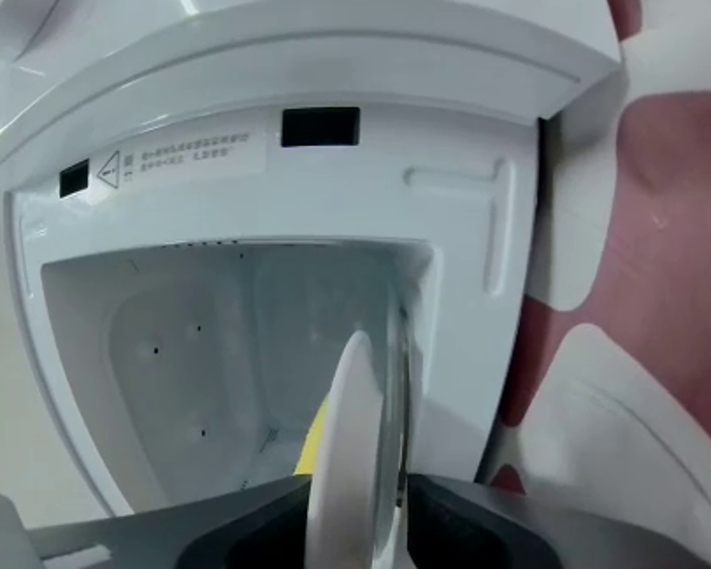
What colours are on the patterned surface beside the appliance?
red and white
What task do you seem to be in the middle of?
moving a dish in or out of a microwave
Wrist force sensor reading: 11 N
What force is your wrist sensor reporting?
My wrist force sensor reads 11 N.
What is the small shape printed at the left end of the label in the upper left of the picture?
a triangular warning symbol
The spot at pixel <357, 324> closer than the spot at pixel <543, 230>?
Nope.
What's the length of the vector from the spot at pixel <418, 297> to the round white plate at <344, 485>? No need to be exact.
About 76 mm.
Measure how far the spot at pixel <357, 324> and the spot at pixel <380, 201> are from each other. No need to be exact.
About 267 mm.
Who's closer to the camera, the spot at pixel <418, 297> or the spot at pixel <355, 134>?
The spot at pixel <355, 134>.
